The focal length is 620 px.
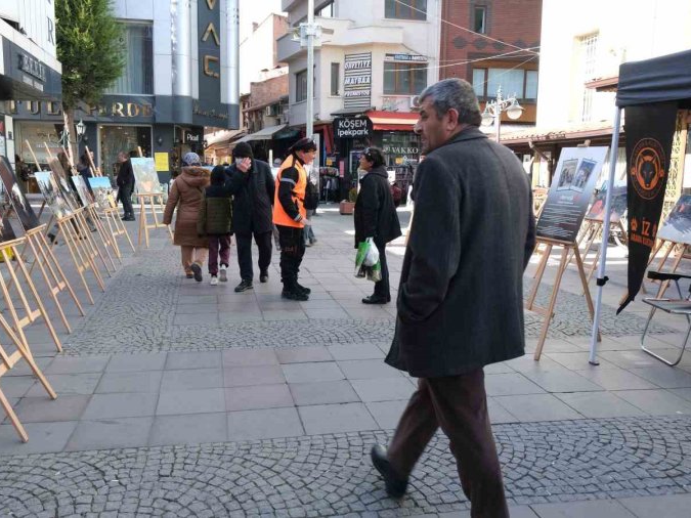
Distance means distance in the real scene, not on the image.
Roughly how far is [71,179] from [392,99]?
19.7 metres

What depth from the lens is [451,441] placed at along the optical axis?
252 cm

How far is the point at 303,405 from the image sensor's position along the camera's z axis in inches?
161

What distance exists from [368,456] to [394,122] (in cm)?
2268

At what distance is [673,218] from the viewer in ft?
25.0

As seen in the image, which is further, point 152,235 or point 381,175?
point 152,235

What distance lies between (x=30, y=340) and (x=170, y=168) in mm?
22604

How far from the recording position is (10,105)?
19.4 metres

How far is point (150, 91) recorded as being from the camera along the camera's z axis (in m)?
26.9

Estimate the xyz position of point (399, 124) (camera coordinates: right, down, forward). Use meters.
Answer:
(2.19, -5.45, 25.04)

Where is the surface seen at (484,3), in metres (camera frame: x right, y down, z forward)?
(6.16, -11.33, 27.54)

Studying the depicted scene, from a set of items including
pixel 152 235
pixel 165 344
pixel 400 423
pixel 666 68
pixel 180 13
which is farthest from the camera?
pixel 180 13

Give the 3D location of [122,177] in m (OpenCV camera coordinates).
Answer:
(-5.75, -2.09, 15.69)

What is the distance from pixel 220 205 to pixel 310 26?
1407cm

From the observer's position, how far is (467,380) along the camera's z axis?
2460mm

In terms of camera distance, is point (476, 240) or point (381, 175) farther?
point (381, 175)

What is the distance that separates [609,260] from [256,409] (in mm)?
8927

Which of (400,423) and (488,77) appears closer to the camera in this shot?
(400,423)

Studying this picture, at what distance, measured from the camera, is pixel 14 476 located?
307cm

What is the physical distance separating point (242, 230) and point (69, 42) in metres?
16.8

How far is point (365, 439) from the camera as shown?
3.61m

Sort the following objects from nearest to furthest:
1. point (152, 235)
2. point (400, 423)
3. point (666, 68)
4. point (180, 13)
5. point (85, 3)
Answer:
point (400, 423) → point (666, 68) → point (152, 235) → point (85, 3) → point (180, 13)

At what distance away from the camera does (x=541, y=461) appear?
3.41m
